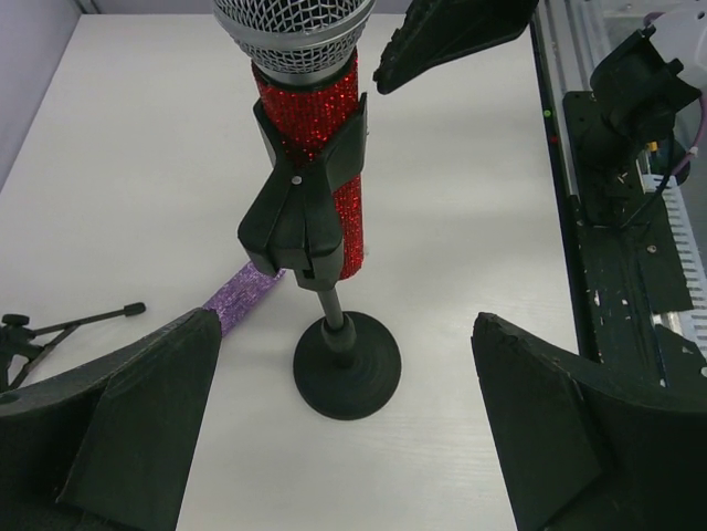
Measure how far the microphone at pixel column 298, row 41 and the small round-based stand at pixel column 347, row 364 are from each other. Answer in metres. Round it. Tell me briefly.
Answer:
Approximately 0.34 m.
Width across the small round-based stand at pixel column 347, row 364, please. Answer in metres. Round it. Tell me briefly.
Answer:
0.11 m or so.
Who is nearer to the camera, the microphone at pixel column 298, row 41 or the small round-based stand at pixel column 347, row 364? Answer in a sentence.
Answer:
The microphone is closer.
